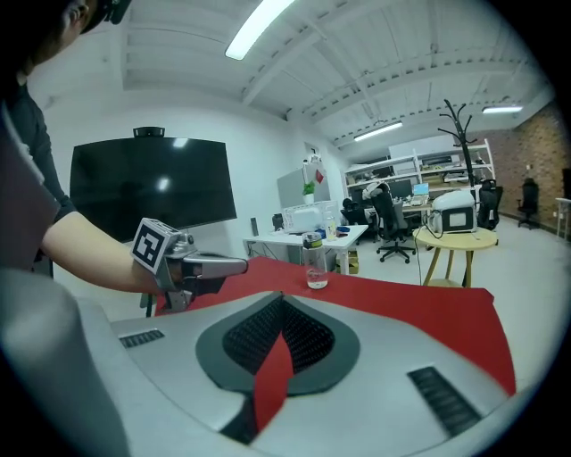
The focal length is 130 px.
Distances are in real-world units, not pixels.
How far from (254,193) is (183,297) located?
1.654 meters

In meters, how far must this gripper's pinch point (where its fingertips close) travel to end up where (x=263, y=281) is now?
0.460

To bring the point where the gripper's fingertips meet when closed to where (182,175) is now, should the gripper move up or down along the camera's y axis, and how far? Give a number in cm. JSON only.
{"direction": "up", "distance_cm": 43.0}

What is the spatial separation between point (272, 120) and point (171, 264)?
8.564 ft

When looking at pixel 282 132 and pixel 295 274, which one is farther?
pixel 282 132

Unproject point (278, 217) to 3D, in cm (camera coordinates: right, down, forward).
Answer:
(-6.6, -10.6, 156.5)

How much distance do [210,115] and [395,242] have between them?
323.7cm

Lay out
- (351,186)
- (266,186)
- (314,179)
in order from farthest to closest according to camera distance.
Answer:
(351,186) > (266,186) > (314,179)

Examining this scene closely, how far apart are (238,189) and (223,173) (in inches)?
20.64

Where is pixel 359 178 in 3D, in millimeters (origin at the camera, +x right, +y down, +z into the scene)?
(2245, -1456, 3628)

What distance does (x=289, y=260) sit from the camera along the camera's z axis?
79.51 inches

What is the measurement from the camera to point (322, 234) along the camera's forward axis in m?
0.928

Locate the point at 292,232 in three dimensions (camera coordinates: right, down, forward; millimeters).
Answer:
(74, 58, 1274)

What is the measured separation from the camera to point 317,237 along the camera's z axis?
39.1 centimetres

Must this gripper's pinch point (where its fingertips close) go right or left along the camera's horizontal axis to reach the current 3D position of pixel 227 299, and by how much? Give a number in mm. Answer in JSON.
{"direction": "left", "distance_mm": 193}

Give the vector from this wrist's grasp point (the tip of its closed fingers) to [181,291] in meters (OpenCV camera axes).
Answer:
(-0.165, 0.056, 0.074)

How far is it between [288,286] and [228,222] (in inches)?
48.75

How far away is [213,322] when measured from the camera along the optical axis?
62mm

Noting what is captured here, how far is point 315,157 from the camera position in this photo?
230.2cm

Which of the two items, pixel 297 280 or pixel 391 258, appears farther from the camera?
pixel 391 258

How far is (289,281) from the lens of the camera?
19.52 inches

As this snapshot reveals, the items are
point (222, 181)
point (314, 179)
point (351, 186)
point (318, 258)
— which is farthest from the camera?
point (351, 186)

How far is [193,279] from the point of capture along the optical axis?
0.188 meters

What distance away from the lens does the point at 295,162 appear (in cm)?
223.9

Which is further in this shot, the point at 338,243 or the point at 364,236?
the point at 364,236

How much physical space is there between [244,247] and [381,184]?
2.062 metres

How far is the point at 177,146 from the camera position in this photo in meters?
0.781
